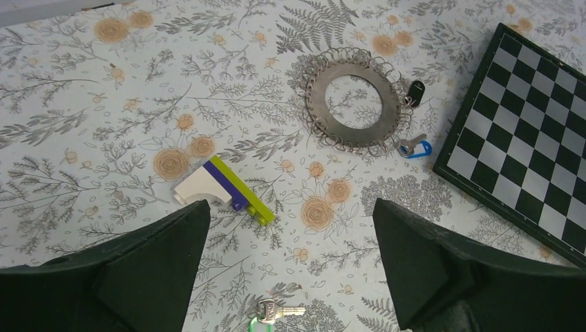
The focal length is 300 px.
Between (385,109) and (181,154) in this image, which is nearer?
(181,154)

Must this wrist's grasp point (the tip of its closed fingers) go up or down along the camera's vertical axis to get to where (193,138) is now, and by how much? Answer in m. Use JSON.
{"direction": "up", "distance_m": 0.056}

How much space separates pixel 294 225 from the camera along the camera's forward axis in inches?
13.83

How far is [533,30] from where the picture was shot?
53.8 cm

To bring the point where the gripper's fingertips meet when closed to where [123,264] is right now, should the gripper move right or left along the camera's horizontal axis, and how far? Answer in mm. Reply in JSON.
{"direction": "left", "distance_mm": 42}

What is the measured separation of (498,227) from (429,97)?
0.208m

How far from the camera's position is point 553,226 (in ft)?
1.288

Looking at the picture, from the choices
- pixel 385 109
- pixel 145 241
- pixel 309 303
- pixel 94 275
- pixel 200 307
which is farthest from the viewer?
pixel 385 109

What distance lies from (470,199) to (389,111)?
6.49 inches

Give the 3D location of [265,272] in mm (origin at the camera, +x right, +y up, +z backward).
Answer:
(-33, -115, -330)

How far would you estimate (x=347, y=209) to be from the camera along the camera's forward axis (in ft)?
1.212

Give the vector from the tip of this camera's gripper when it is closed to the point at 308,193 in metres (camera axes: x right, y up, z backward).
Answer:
(0.020, -0.011, -0.218)

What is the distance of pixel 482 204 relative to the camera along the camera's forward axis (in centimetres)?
40.7

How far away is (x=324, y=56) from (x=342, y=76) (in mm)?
40

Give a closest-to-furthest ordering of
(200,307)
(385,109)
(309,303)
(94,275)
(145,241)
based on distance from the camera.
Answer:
(94,275)
(145,241)
(200,307)
(309,303)
(385,109)

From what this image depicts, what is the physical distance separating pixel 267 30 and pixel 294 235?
0.966ft

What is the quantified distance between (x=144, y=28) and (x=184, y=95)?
0.376 ft

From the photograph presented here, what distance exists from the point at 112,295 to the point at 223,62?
376 millimetres

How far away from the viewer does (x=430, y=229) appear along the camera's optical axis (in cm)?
10.1

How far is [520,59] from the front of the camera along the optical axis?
47.8 cm

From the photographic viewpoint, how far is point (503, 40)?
19.08 inches

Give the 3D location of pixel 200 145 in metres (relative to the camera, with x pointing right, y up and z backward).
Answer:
(-0.114, 0.029, -0.361)

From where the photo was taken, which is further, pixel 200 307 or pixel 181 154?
pixel 181 154

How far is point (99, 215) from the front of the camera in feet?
1.041

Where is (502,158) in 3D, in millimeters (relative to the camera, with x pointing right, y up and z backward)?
(291, 15, -411)

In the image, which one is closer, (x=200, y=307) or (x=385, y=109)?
(x=200, y=307)

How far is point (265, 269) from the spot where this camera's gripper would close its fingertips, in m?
0.206
